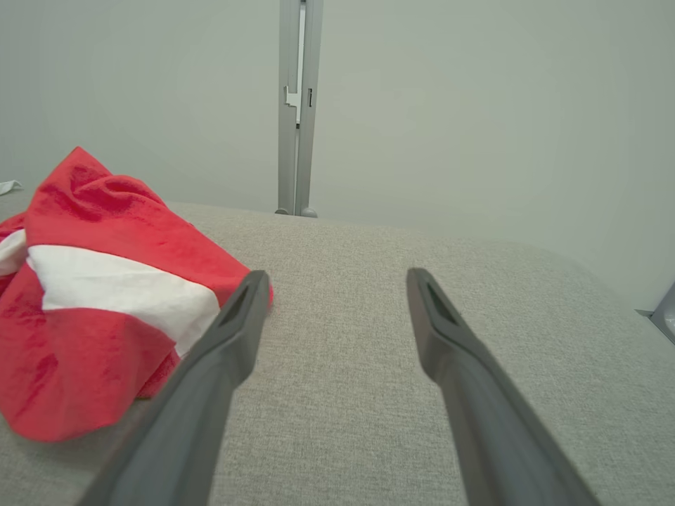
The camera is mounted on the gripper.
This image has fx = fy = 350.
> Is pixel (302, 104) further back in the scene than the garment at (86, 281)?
Yep.
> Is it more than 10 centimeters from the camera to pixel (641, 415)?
Yep.
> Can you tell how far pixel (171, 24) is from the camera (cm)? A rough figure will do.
64
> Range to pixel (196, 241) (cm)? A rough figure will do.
25
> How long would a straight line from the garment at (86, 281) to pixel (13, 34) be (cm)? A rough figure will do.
86
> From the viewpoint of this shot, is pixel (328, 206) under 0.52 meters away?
Nope.
